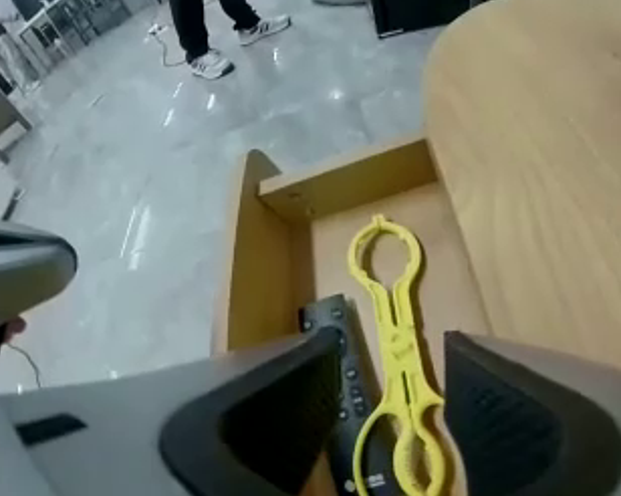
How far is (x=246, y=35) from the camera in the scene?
132.7 cm

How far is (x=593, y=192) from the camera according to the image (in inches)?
4.14

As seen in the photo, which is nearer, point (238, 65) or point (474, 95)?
point (474, 95)

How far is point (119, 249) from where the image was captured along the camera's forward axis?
0.968m

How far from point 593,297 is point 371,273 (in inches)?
6.97

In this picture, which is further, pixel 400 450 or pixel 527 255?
pixel 400 450

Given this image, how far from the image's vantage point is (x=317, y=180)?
25.6 cm

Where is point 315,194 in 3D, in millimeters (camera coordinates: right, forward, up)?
(4, 273, 48)

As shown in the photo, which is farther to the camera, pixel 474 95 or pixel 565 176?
pixel 474 95

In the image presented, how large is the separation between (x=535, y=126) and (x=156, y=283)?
90.9 centimetres

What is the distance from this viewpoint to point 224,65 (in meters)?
1.238

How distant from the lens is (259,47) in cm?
129.6

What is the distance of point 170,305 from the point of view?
78.5 centimetres

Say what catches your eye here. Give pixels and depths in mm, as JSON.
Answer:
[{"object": "wooden drawer", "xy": [246, 275], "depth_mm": 233}]

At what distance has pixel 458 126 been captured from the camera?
0.153 metres

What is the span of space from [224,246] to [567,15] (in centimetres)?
36.7

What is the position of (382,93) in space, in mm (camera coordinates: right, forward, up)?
(208, 838, 476)

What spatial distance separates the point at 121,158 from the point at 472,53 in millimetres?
1441
